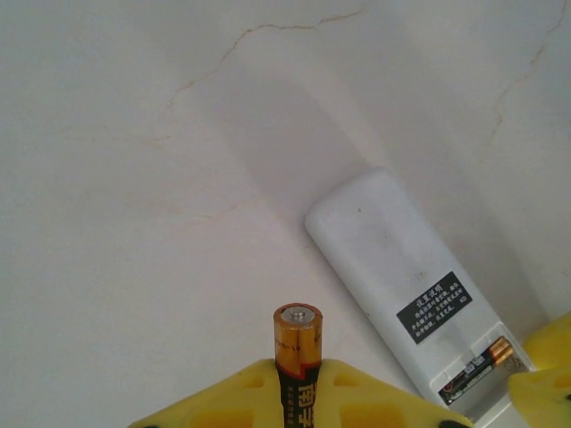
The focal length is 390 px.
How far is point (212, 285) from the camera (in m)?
0.189
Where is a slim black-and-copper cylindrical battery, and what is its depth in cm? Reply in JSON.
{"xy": [296, 320], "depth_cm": 8.1}
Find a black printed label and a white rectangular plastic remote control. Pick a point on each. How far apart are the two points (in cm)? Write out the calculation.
Black printed label: at (446, 298), depth ≈ 18.6 cm
White rectangular plastic remote control: at (459, 355), depth ≈ 18.1 cm
Difference in the image plane ≈ 2.6 cm
Depth difference = 18.6 − 18.1 = 0.5 cm
Straight-line distance = √(difference in the image plane² + depth difference²) = √(2.6² + 0.5²) = 2.6 cm
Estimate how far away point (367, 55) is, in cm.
23.0
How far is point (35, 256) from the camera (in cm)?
18.0
